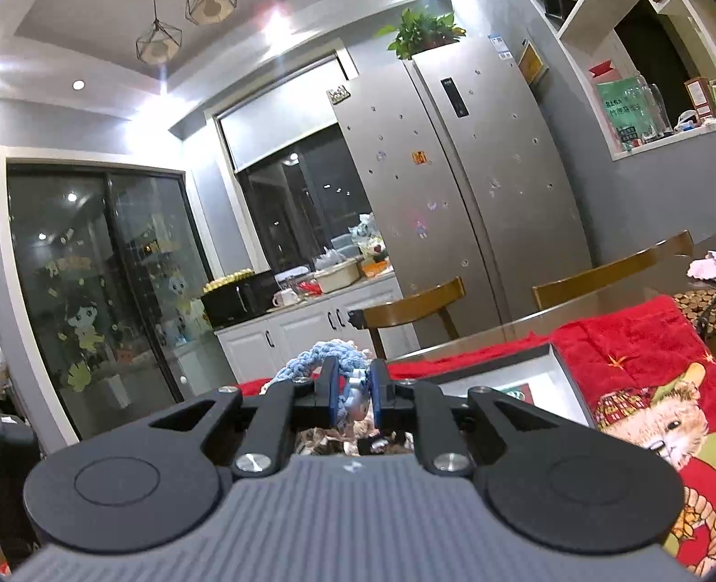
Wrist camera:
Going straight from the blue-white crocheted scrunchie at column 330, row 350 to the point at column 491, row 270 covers 145 cm.
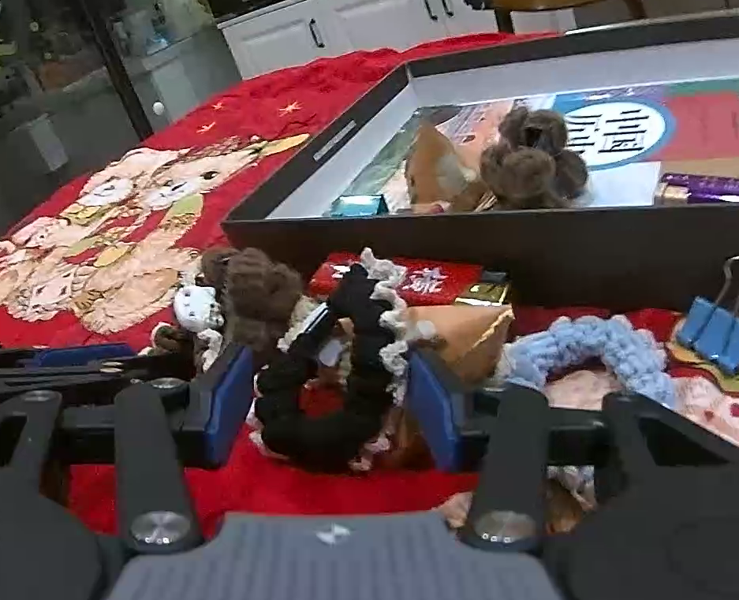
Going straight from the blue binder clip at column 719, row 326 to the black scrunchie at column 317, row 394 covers 13 cm.
